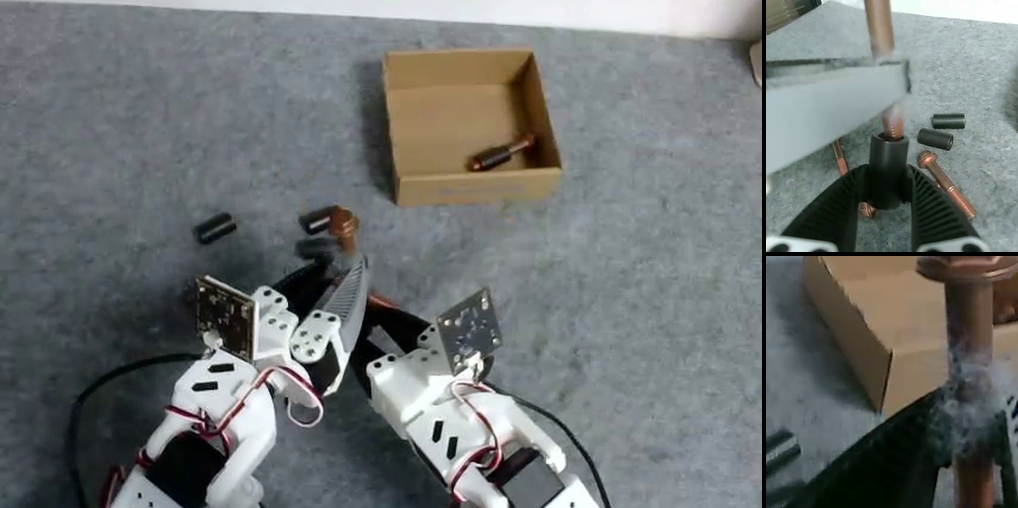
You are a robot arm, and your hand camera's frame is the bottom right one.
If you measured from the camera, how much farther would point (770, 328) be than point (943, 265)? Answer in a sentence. I'd say 250mm.
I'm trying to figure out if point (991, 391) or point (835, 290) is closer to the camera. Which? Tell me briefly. Point (991, 391), it seems.
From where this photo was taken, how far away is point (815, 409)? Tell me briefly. About 309mm from the camera.
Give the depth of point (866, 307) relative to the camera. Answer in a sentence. Point (866, 307) sits about 391mm away.
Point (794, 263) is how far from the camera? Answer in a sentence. Point (794, 263) sits about 427mm away.
